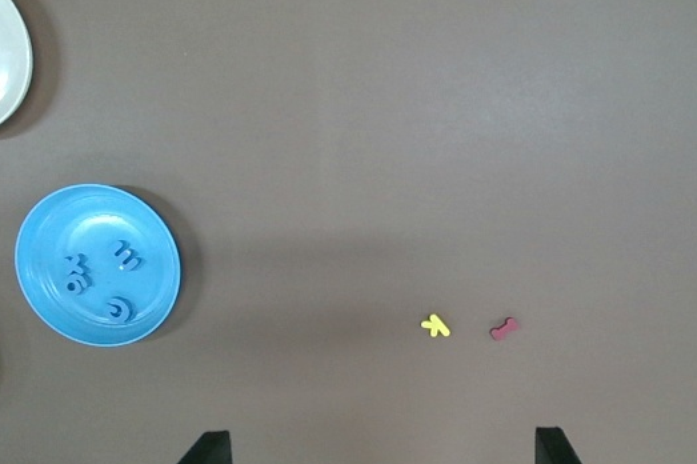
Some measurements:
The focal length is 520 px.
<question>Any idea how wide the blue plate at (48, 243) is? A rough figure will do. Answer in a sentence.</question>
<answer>For the blue plate at (48, 243), the width is 20 cm.</answer>
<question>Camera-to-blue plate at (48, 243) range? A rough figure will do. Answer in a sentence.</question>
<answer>Seen from the camera, the blue plate at (48, 243) lies at a depth of 62 cm.</answer>
